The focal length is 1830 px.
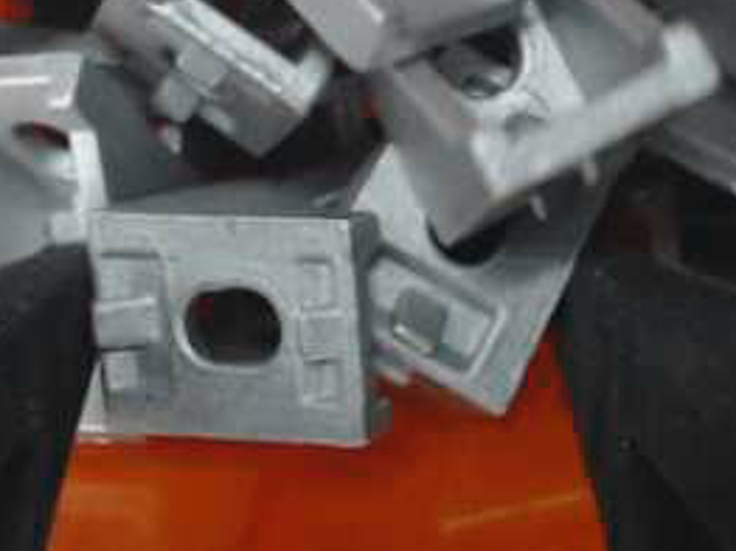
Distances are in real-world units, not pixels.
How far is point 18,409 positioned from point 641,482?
0.045 m

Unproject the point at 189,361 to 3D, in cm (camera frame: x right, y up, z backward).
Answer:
(-1.5, -0.7, -15.5)

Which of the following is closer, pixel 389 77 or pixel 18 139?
pixel 389 77

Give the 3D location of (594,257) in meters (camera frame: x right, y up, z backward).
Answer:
(0.018, 0.001, -0.148)

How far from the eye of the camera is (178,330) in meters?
0.155

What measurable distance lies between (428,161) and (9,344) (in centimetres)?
4.0

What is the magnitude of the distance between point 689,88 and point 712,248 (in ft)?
0.104

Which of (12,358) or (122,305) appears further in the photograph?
(122,305)

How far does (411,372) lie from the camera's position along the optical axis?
161 millimetres

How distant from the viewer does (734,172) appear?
15.4cm

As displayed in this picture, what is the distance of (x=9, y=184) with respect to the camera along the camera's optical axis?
177 mm

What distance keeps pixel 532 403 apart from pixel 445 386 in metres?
0.013

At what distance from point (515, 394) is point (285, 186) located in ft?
0.099

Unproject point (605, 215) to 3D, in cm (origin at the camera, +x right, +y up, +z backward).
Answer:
(2.2, 0.6, -16.8)

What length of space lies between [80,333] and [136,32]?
29 mm

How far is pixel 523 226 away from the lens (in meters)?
0.161

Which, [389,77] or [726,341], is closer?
[726,341]

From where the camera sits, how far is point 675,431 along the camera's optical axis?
0.393 ft

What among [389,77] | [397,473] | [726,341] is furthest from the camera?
[397,473]

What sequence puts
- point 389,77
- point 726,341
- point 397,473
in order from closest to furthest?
point 726,341 → point 389,77 → point 397,473

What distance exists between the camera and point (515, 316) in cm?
16.0

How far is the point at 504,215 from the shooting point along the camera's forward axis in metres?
0.161

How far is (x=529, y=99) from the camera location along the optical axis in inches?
5.88
